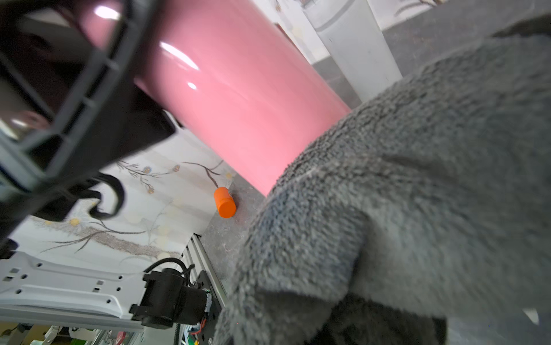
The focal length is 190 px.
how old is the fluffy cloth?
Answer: can't tell from the photo
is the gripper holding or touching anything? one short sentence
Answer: The big pink cylinder looks right up against the black gripper parts, but I can't tell if it's gripped.
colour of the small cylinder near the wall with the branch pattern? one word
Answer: Orange
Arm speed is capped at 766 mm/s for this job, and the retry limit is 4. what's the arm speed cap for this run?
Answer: 766 mm/s
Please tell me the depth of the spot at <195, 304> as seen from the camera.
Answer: 15.6 in
